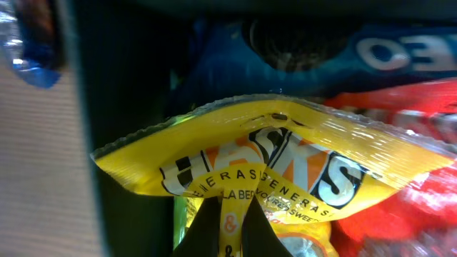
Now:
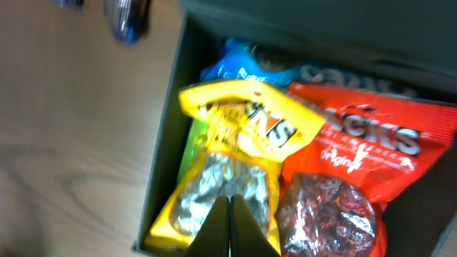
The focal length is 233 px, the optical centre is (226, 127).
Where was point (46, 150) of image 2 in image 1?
out of view
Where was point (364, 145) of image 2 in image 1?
out of view
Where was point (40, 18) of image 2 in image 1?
out of view
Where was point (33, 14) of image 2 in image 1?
out of view
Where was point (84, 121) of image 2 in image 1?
[34, 206]
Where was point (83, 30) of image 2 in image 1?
out of view
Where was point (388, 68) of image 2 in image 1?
out of view
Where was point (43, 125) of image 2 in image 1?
out of view
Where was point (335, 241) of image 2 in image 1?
out of view
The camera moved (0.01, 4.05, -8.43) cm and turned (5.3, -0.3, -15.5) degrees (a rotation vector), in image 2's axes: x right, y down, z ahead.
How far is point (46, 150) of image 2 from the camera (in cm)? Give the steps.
Same point in image 1: out of view, so can't triangulate
Estimated depth ≈ 26.6 cm
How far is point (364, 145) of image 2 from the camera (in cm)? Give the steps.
Same point in image 1: out of view, so can't triangulate
Estimated depth ≈ 16.1 cm
